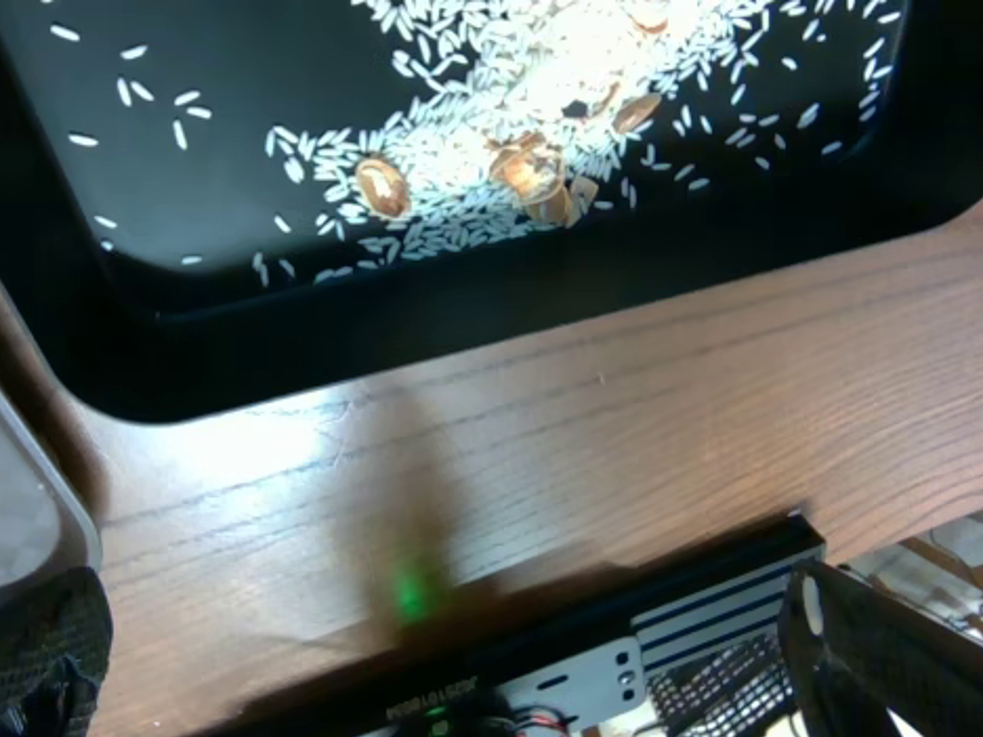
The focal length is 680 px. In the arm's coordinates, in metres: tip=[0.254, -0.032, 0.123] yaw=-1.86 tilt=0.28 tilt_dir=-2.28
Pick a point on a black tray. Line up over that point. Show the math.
Black tray: at (177, 343)
Going straight down, the gripper lands at: (320, 266)
Offset right in the picture ≈ -0.045 m
Offset up in the picture ≈ -0.018 m
Picture right, in the arm's axes = (cos(yaw), sin(yaw)) = (cos(-1.86), sin(-1.86)) = (-0.285, -0.958)
Picture up, in the arm's axes = (-sin(yaw), cos(yaw)) = (0.958, -0.285)
Move = offset right · picture right + offset up · picture up = -0.045 · (-0.285, -0.958) + (-0.018) · (0.958, -0.285) = (-0.004, 0.048) m
Goal = tip + move = (0.254, -0.032) + (-0.004, 0.048) = (0.250, 0.016) m
Length of the move = √((-0.004)² + 0.048²) = 0.048 m
Lined up to begin with (within 0.02 m)? 0.048 ≥ 0.02, so no
